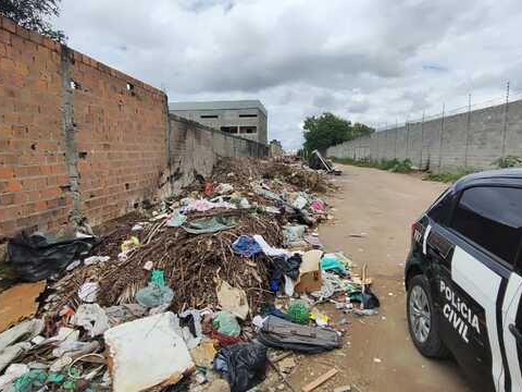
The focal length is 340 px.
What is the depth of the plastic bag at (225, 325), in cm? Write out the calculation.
Edges: (212, 324), (239, 324)
Actual size ≈ 24.1 cm
Apparent size = 239 − 212 = 27 px
Distance from the camera = focal length × actual size ÷ apparent size = 340 × 24.1 ÷ 27 = 303.5 cm
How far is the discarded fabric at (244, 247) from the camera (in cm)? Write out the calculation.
Edges: (231, 247), (260, 247)
Actual size ≈ 35.1 cm
Apparent size = 260 − 231 = 29 px
Distance from the camera = focal length × actual size ÷ apparent size = 340 × 35.1 ÷ 29 = 411.5 cm
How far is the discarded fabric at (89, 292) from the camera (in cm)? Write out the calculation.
Edges: (76, 292), (97, 292)
Actual size ≈ 21.3 cm
Apparent size = 97 − 76 = 21 px
Distance from the camera = focal length × actual size ÷ apparent size = 340 × 21.3 ÷ 21 = 344.9 cm
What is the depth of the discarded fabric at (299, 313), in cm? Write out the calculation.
Edges: (299, 299), (299, 323)
Actual size ≈ 22.6 cm
Apparent size = 323 − 299 = 24 px
Distance from the camera = focal length × actual size ÷ apparent size = 340 × 22.6 ÷ 24 = 320.2 cm
